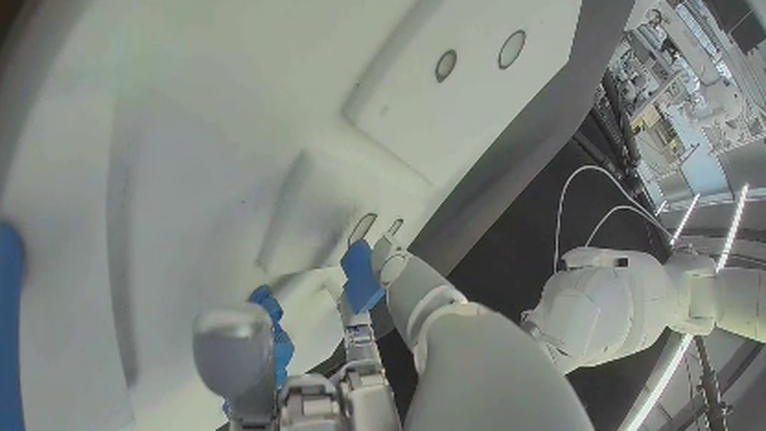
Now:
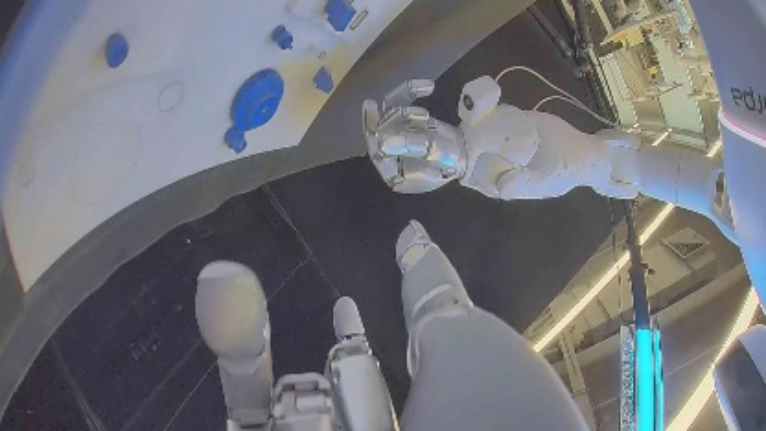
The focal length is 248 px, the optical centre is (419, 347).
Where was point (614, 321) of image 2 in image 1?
[676, 422]
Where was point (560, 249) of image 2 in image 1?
[619, 377]
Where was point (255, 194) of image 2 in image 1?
hidden
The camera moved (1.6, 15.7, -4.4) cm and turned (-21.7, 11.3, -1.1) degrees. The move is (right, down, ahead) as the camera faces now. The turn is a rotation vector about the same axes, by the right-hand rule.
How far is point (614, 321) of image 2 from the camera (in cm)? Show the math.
Same point in image 1: (676, 422)
Lens distortion: too large to triangulate
Estimated depth ~ 274.4 cm
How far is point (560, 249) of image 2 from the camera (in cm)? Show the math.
Same point in image 1: (619, 377)
Lens distortion: too large to triangulate
Estimated depth ~ 122.0 cm
